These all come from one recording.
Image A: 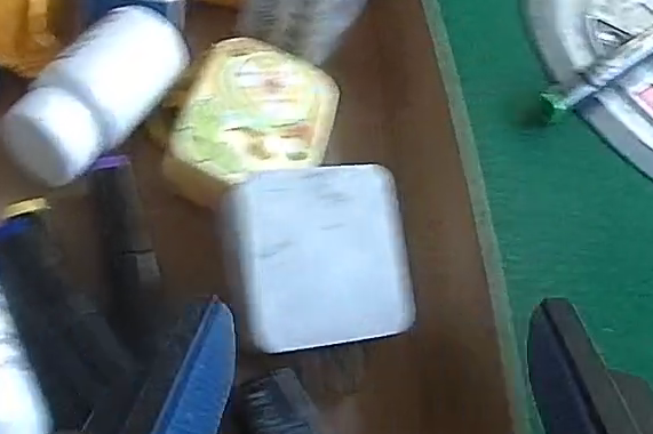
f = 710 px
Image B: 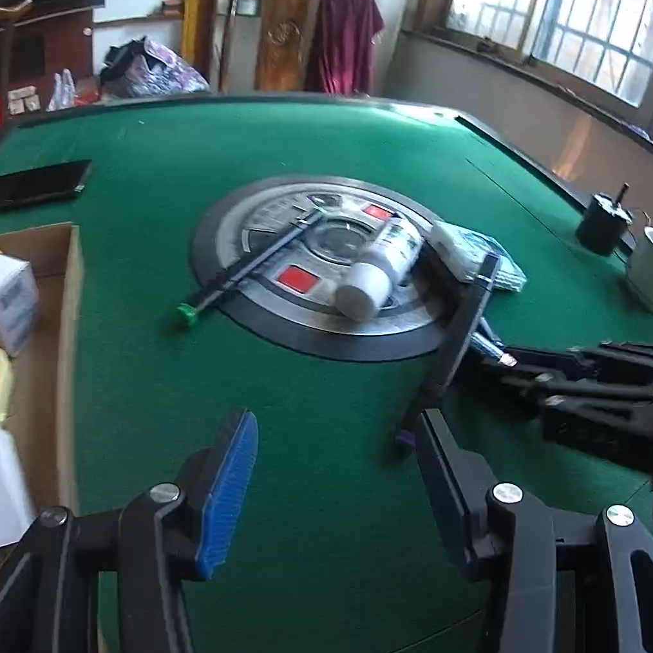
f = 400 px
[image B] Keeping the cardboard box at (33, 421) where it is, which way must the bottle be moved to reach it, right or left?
Left.
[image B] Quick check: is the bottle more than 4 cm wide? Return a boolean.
False
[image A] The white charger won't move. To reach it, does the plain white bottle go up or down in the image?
Down.
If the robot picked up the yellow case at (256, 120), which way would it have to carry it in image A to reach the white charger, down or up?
Down.
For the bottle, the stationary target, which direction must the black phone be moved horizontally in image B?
Right.
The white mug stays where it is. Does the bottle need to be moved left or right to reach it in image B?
Right.
